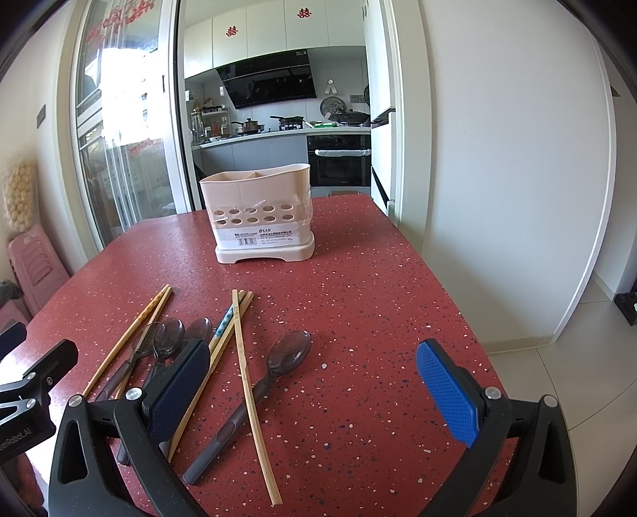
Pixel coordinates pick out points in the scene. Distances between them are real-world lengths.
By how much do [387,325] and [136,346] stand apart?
0.262m

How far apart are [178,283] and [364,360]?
26.7 centimetres

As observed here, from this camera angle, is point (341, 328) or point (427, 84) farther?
point (427, 84)

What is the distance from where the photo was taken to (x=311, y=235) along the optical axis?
36.7 centimetres

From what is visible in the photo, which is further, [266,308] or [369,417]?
[266,308]

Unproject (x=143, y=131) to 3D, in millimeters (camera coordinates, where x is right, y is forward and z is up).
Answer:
(-589, 602, 495)

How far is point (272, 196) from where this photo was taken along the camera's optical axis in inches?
12.43

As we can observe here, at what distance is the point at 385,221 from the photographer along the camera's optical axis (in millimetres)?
442

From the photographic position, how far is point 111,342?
211mm

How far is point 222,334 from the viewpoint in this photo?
220 mm

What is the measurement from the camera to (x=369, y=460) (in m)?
0.117

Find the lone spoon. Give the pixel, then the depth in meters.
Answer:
(278, 365), 0.187 meters

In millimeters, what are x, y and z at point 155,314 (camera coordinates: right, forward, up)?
(-188, 251, -51)

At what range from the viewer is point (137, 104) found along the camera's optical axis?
535 millimetres

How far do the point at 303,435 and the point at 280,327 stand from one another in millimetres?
110

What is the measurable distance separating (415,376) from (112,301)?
1.318 feet

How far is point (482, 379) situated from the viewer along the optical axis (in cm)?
14.9

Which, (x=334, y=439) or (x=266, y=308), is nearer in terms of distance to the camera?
(x=334, y=439)
